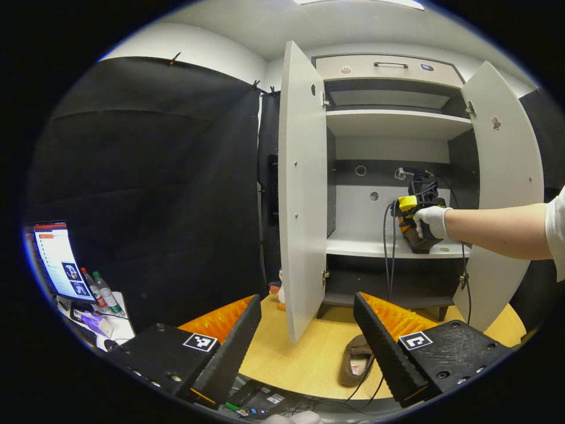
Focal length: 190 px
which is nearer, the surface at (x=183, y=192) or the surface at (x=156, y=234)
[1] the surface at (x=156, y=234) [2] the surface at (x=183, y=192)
[1]
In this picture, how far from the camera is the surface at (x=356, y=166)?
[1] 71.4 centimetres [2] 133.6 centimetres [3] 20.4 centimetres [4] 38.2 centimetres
[1]
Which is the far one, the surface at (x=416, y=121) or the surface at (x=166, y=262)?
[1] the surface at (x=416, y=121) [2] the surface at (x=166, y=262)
[2]
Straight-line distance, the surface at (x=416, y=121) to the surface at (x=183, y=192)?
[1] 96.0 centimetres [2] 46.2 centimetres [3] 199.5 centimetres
[1]
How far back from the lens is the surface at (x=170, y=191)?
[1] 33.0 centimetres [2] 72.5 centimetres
[2]
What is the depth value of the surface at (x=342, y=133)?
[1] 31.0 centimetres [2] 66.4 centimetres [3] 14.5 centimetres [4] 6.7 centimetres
[2]
